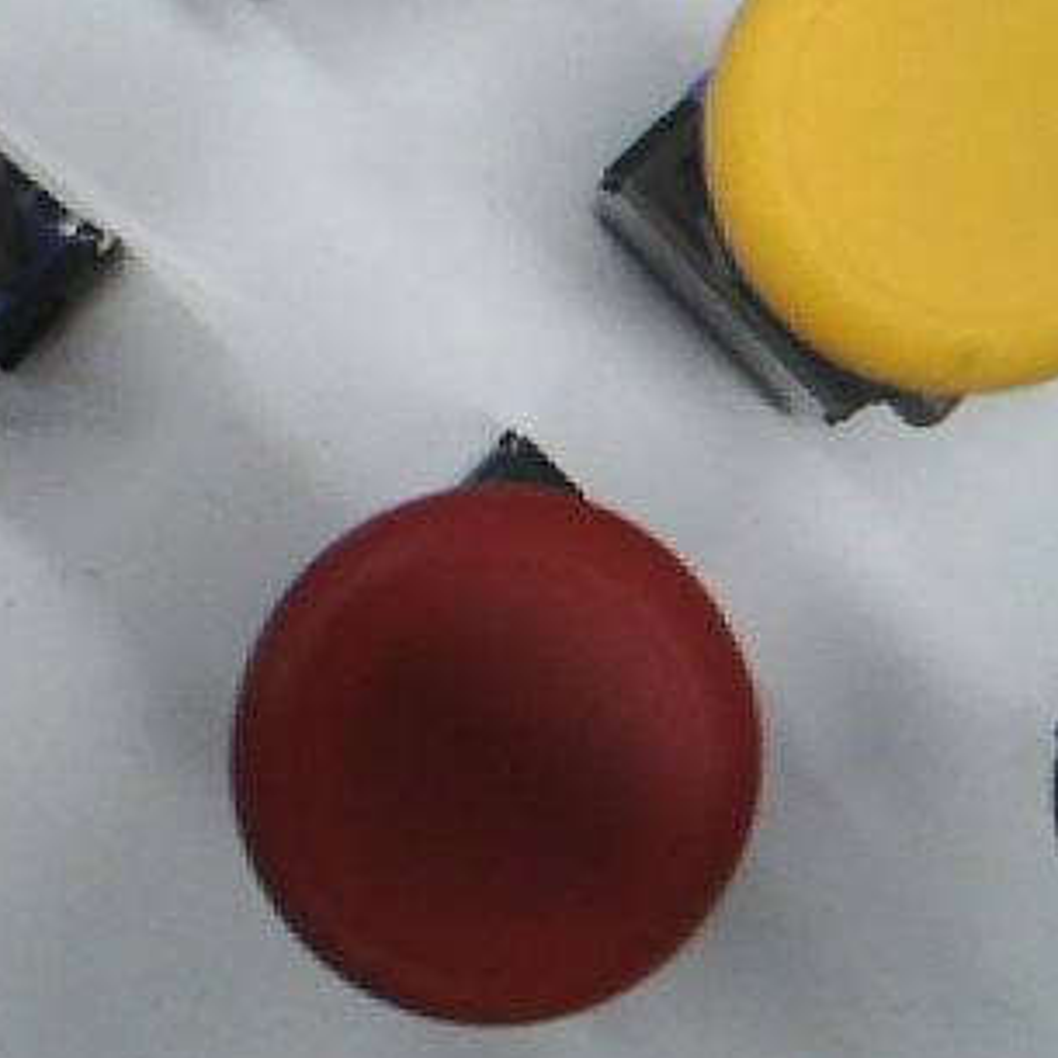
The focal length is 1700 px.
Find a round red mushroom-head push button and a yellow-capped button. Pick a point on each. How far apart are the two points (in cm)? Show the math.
Round red mushroom-head push button: pixel (494, 744), depth ≈ 12.1 cm
Yellow-capped button: pixel (969, 123), depth ≈ 12.4 cm
Offset in the image plane ≈ 5.6 cm
Depth offset = 12.4 − 12.1 = 0.3 cm
Straight-line distance = √(offset in the image plane² + depth offset²) = √(5.6² + 0.3²) = 5.6 cm
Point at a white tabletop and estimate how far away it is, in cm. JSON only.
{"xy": [546, 26], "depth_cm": 19.9}
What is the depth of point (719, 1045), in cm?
19.5
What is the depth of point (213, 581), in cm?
19.6
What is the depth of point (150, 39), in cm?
19.8
